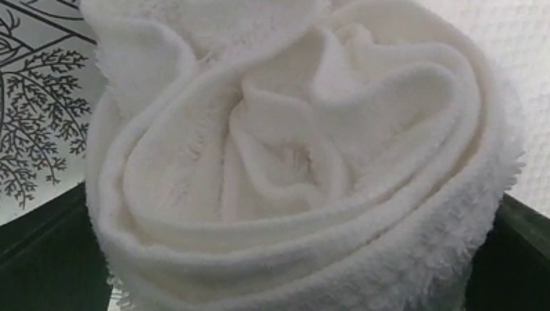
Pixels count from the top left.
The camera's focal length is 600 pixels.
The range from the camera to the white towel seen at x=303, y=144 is 103 millimetres.
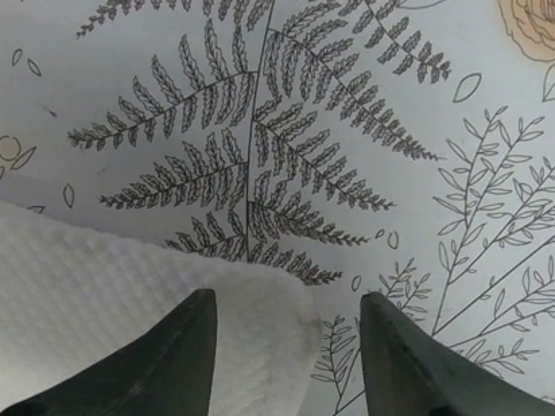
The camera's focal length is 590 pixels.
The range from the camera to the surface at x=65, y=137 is 167 millimetres.
